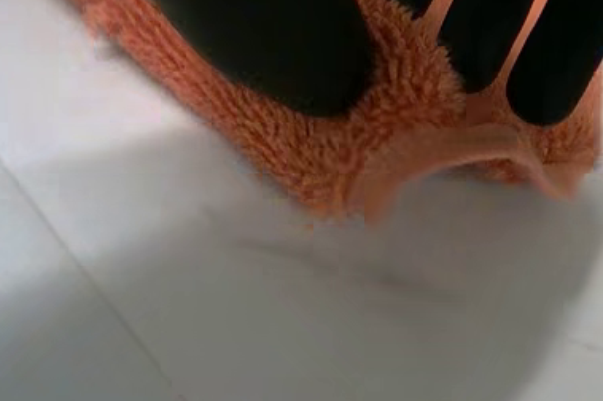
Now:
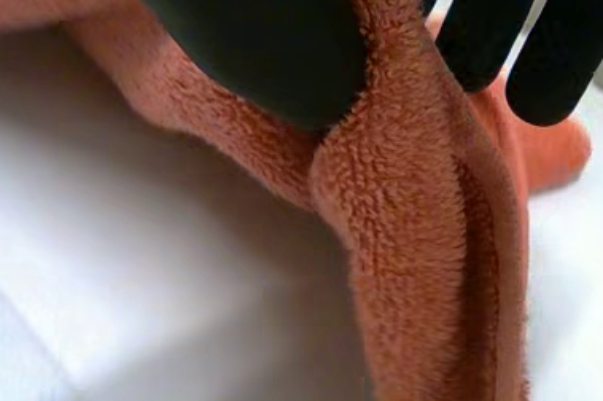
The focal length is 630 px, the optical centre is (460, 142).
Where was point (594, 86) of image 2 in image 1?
out of view
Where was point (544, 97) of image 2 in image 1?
on the gripper
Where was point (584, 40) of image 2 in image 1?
on the gripper
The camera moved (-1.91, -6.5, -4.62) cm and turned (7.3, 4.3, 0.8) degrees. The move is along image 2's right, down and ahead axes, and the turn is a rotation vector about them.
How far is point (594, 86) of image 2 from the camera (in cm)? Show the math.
Same point in image 1: out of view, so can't triangulate
Depth by eye ≈ 62.9 cm
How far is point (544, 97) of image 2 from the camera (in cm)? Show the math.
Same point in image 1: it moves with the camera, so can't triangulate
Depth by eye ≈ 13.7 cm
